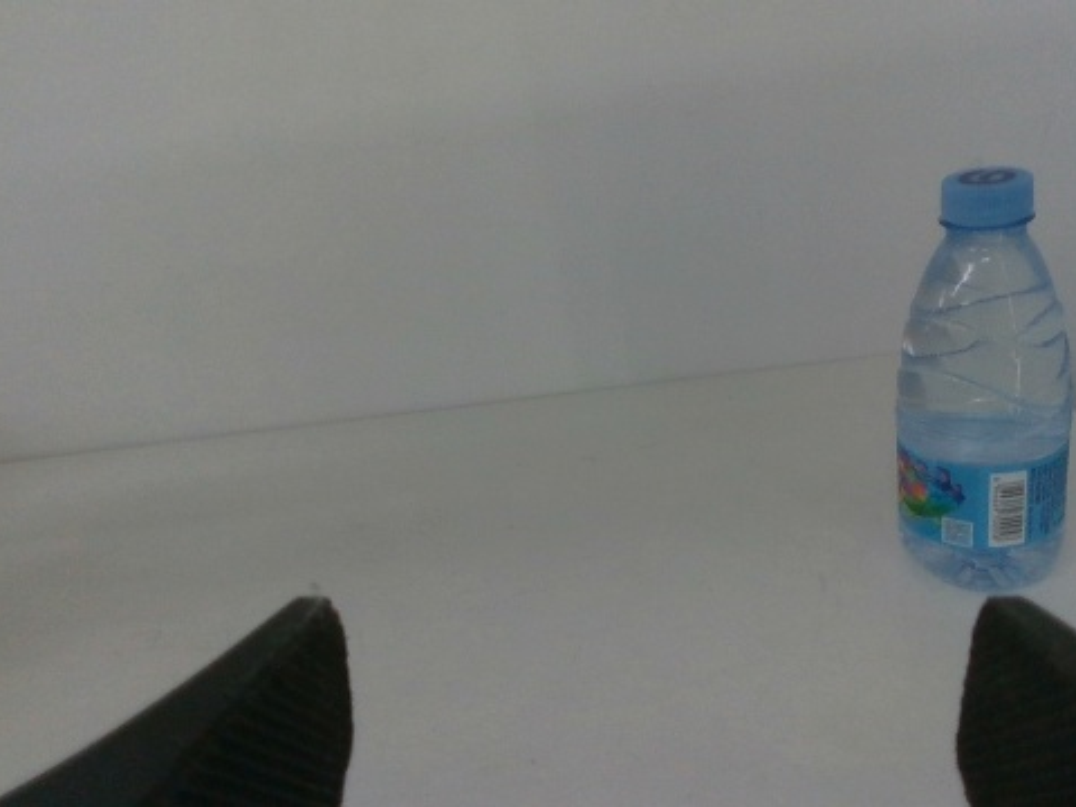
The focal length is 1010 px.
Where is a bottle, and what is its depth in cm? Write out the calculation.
Pixel: (985, 373)
Endpoints: (984, 169), (984, 588)
Size in the image = 588 - 169 = 419 px
Actual size ≈ 16.4 cm
Depth = focal length × actual size / size in the image = 1010 × 16.4 / 419 = 39.5 cm
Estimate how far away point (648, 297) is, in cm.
63.4
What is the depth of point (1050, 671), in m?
0.097
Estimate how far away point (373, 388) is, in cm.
66.7
